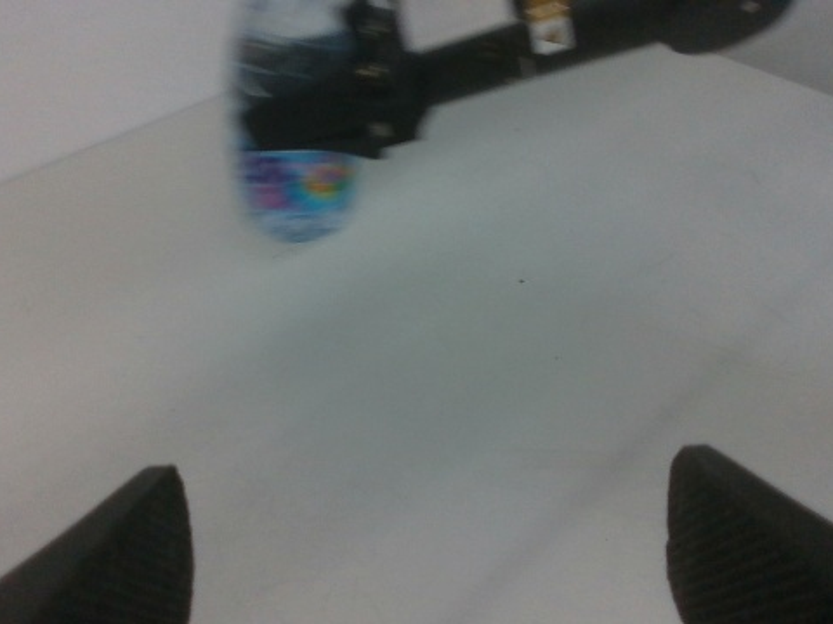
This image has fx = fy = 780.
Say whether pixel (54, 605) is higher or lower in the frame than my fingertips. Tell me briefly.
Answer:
In the frame, pixel (54, 605) appears lower than the fingertips.
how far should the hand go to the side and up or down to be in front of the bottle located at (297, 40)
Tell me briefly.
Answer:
It needs 0.054m to the left and 0.060m up.
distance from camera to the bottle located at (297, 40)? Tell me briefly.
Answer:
It's 0.352m away.
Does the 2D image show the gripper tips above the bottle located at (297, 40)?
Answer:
No.
